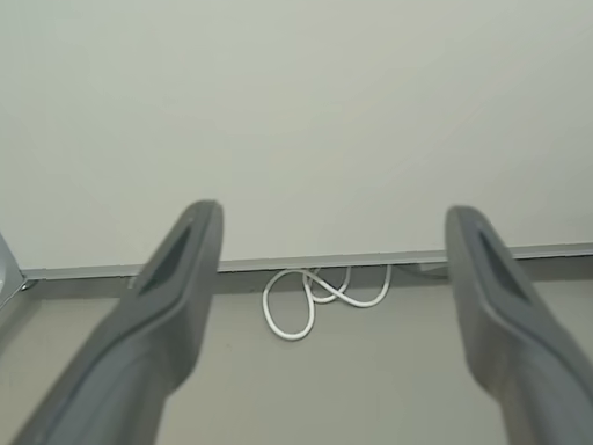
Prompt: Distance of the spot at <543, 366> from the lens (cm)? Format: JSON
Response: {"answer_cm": 7.0}

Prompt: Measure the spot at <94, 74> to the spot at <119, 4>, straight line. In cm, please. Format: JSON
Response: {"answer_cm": 10.5}

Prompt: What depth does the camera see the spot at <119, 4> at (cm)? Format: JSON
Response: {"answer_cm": 68.1}

